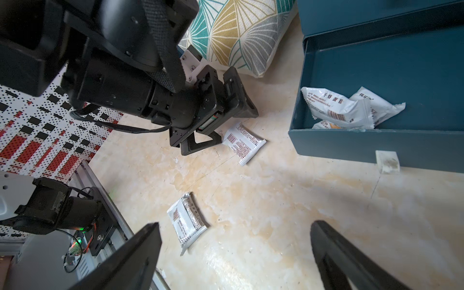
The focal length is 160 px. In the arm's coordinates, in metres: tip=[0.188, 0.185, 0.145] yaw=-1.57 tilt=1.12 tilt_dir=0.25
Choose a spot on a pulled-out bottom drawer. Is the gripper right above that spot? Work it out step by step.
Pulled-out bottom drawer: at (402, 62)
Going straight down, the gripper lands at: (285, 248)
Gap right in the picture ≈ 0.198 m
Gap up in the picture ≈ 0.201 m
Picture right, in the arm's axes = (cos(yaw), sin(yaw)) = (cos(-1.57), sin(-1.57)) = (0.001, -1.000)
Picture up, in the arm's axes = (-sin(yaw), cos(yaw)) = (1.000, 0.001)
Move = gap right * picture right + gap up * picture up = 0.198 * (0.001, -1.000) + 0.201 * (1.000, 0.001) = (0.201, -0.198) m
Goal = tip + move = (0.188, 0.185) + (0.201, -0.198) = (0.389, -0.013) m
Length of the move = sqrt(0.201^2 + (-0.198)^2) = 0.282 m
Lined up (within 0.02 m)? 0.282 >= 0.02, so no
